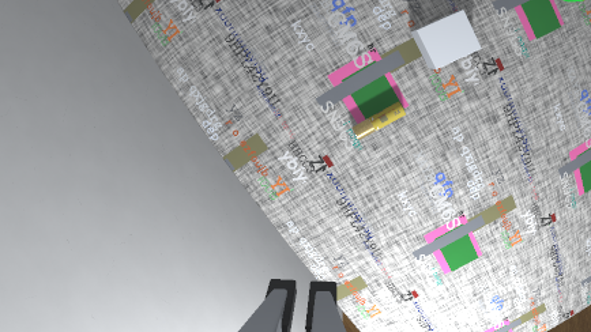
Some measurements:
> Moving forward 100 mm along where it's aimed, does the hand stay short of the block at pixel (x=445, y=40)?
Yes
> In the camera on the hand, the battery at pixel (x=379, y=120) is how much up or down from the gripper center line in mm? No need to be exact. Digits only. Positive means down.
-21
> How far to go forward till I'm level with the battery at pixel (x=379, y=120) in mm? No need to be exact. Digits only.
290
